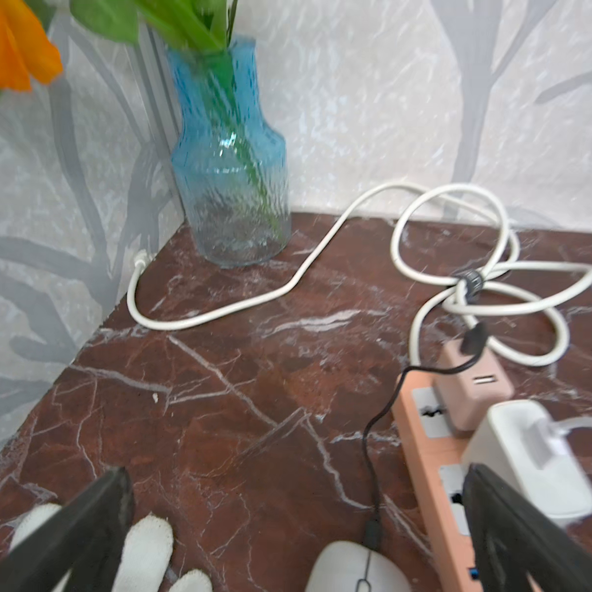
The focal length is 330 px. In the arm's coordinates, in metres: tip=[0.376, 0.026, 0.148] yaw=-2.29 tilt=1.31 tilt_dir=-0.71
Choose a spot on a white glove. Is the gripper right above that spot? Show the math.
White glove: pixel (144, 553)
Where the gripper would land: (307, 579)
Error right in the picture ≈ -0.098 m
Error up in the picture ≈ 0.014 m
Picture right, in the arm's axes = (cos(yaw), sin(yaw)) = (cos(-2.29), sin(-2.29)) = (-0.659, -0.752)
Picture up, in the arm's axes = (-sin(yaw), cos(yaw)) = (0.752, -0.659)
Move = error right × picture right + error up × picture up = -0.098 × (-0.659, -0.752) + 0.014 × (0.752, -0.659) = (0.075, 0.064) m
Target = tip + move = (0.376, 0.026) + (0.075, 0.064) = (0.451, 0.090) m
Distance to move = √(0.075² + 0.064²) = 0.099 m
Lined up (within 0.02 m)? 0.099 ≥ 0.02, so no
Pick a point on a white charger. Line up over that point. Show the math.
White charger: pixel (526, 462)
Where the gripper would land: (307, 579)
Error right in the picture ≈ 0.097 m
Error up in the picture ≈ 0.023 m
Picture right, in the arm's axes = (cos(yaw), sin(yaw)) = (cos(-2.29), sin(-2.29)) = (-0.659, -0.752)
Picture up, in the arm's axes = (-sin(yaw), cos(yaw)) = (0.752, -0.659)
Move = error right × picture right + error up × picture up = 0.097 × (-0.659, -0.752) + 0.023 × (0.752, -0.659) = (-0.047, -0.088) m
Target = tip + move = (0.376, 0.026) + (-0.047, -0.088) = (0.329, -0.062) m
Distance to move = √((-0.047)² + (-0.088)²) = 0.100 m
Lined up already (within 0.02 m)? 0.100 ≥ 0.02, so no
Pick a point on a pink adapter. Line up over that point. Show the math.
Pink adapter: pixel (472, 390)
Where the gripper would land: (307, 579)
Error right in the picture ≈ 0.092 m
Error up in the picture ≈ 0.063 m
Picture right, in the arm's axes = (cos(yaw), sin(yaw)) = (cos(-2.29), sin(-2.29)) = (-0.659, -0.752)
Picture up, in the arm's axes = (-sin(yaw), cos(yaw)) = (0.752, -0.659)
Move = error right × picture right + error up × picture up = 0.092 × (-0.659, -0.752) + 0.063 × (0.752, -0.659) = (-0.013, -0.111) m
Target = tip + move = (0.376, 0.026) + (-0.013, -0.111) = (0.363, -0.085) m
Distance to move = √((-0.013)² + (-0.111)²) = 0.112 m
Lined up already (within 0.02 m)? 0.112 ≥ 0.02, so no
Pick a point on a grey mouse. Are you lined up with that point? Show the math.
Grey mouse: pixel (358, 566)
Where the gripper would land: (307, 579)
Error right in the picture ≈ 0.027 m
Error up in the picture ≈ 0.004 m
Picture right, in the arm's axes = (cos(yaw), sin(yaw)) = (cos(-2.29), sin(-2.29)) = (-0.659, -0.752)
Picture up, in the arm's axes = (-sin(yaw), cos(yaw)) = (0.752, -0.659)
Move = error right × picture right + error up × picture up = 0.027 × (-0.659, -0.752) + 0.004 × (0.752, -0.659) = (-0.015, -0.023) m
Target = tip + move = (0.376, 0.026) + (-0.015, -0.023) = (0.361, 0.003) m
Distance to move = √((-0.015)² + (-0.023)²) = 0.027 m
Lined up (within 0.02 m)? 0.027 ≥ 0.02, so no
